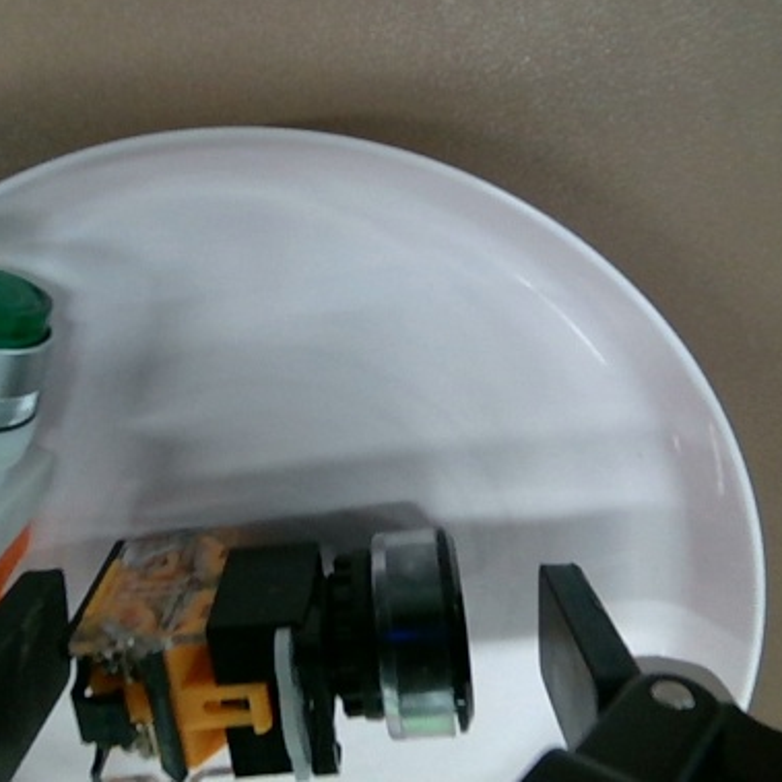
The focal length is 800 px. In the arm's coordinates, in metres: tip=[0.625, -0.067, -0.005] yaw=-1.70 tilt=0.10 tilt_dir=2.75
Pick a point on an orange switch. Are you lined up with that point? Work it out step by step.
Orange switch: pixel (279, 638)
Where the gripper would land: (302, 580)
Gap right in the picture ≈ -0.001 m
Gap up in the picture ≈ 0.010 m (as if seen from straight overhead; perspective puts the point's pixel below the landing spot)
Picture right, in the arm's axes = (cos(yaw), sin(yaw)) = (cos(-1.70), sin(-1.70)) = (-0.129, -0.992)
Picture up, in the arm's axes = (-sin(yaw), cos(yaw)) = (0.992, -0.129)
Move = gap right × picture right + gap up × picture up = -0.001 × (-0.129, -0.992) + 0.010 × (0.992, -0.129) = (0.010, 0.000) m
New position = tip + move = (0.625, -0.067) + (0.010, 0.000) = (0.635, -0.067) m
Length of the move = √(0.010² + 0.000²) = 0.010 m
Lined up (within 0.02 m)? 0.010 < 0.02, so yes
